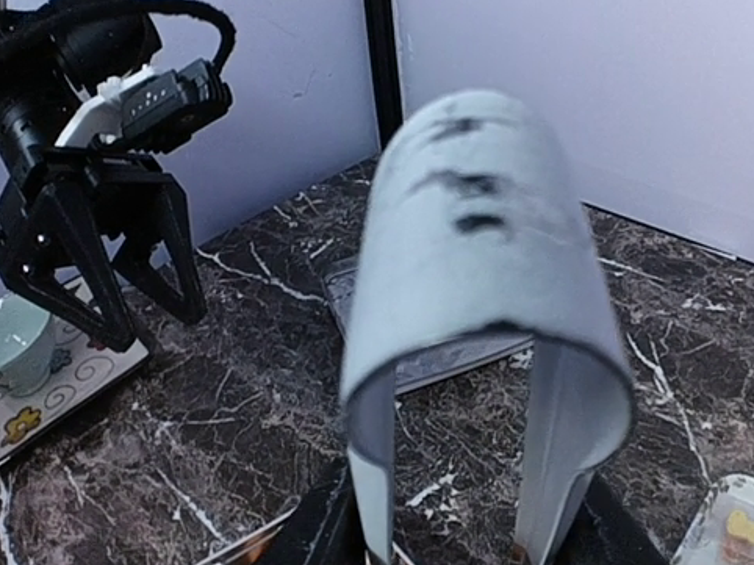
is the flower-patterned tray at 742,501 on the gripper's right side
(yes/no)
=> yes
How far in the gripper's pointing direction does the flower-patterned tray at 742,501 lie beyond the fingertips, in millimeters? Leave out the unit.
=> 113
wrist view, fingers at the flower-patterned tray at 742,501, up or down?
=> down
